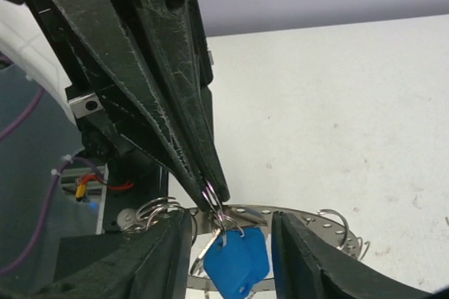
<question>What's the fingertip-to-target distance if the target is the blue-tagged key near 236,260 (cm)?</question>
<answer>1.6 centimetres.</answer>
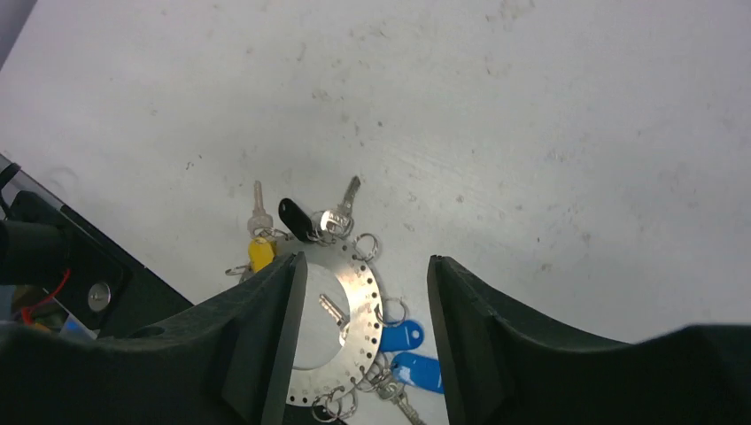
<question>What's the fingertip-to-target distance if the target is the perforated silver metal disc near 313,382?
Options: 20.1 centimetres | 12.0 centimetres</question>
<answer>20.1 centimetres</answer>
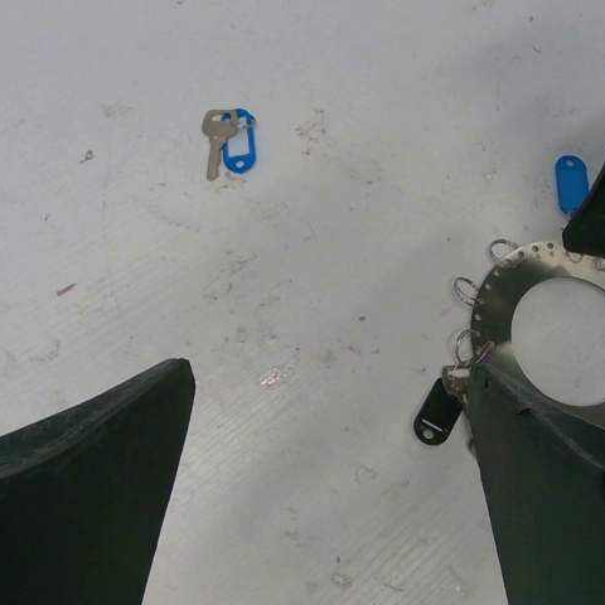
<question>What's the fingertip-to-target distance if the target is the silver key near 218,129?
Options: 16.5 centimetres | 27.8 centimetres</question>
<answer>27.8 centimetres</answer>
